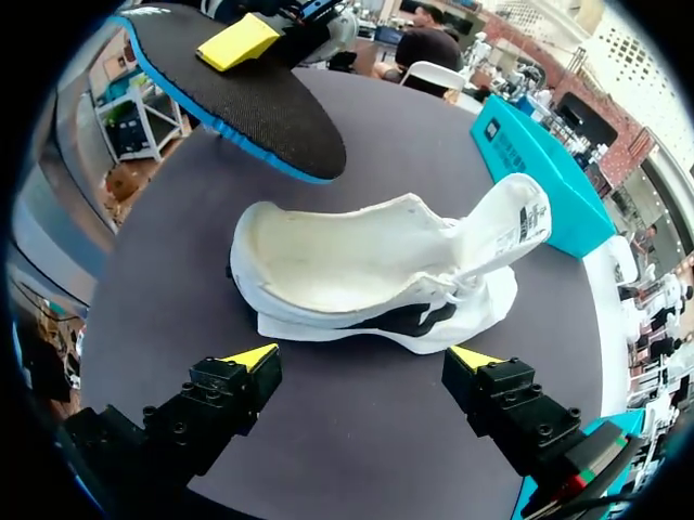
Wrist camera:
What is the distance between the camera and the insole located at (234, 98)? Around 2.4 inches.
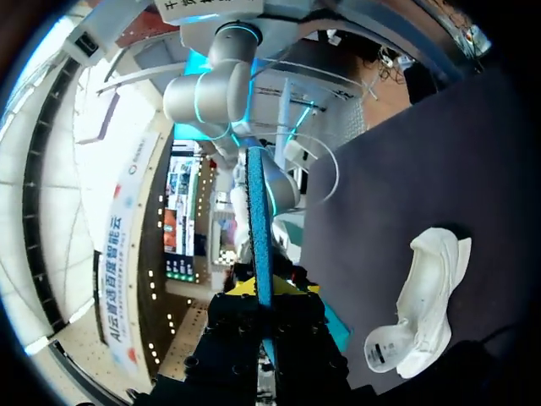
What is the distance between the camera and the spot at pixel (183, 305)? Around 250.5 inches.
